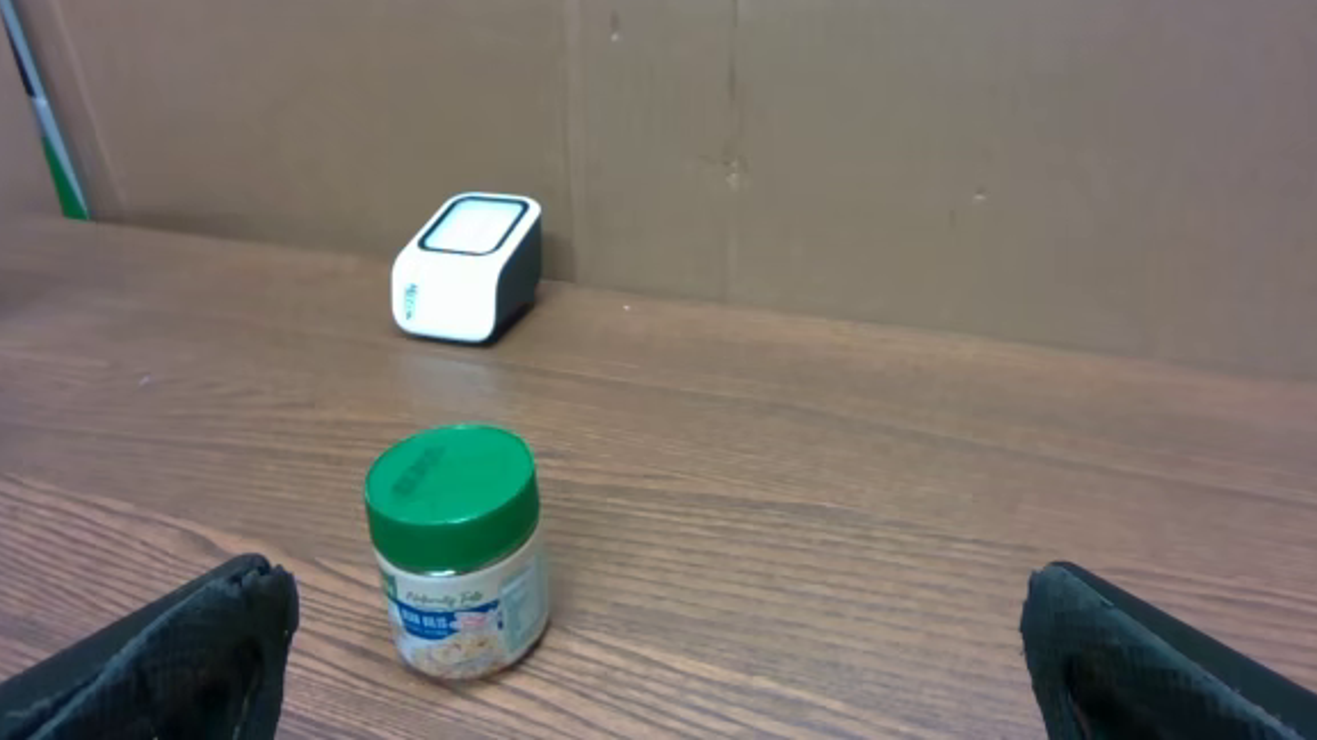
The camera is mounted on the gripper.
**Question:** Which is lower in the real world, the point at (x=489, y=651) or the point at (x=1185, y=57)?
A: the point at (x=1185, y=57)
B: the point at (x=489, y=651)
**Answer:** B: the point at (x=489, y=651)

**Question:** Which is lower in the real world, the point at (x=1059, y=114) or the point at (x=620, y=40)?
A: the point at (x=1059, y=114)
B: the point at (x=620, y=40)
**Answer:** A: the point at (x=1059, y=114)

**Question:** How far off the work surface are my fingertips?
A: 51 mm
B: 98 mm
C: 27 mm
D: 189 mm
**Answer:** D: 189 mm

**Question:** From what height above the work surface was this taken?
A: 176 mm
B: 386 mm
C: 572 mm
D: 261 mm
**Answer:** D: 261 mm

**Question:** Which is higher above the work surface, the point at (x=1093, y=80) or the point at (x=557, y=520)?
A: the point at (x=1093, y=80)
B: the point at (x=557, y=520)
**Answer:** A: the point at (x=1093, y=80)

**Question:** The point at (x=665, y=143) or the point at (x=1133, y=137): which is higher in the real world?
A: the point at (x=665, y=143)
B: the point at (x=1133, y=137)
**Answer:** B: the point at (x=1133, y=137)

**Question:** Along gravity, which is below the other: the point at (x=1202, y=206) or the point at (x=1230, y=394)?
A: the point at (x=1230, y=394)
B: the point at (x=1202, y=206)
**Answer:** A: the point at (x=1230, y=394)

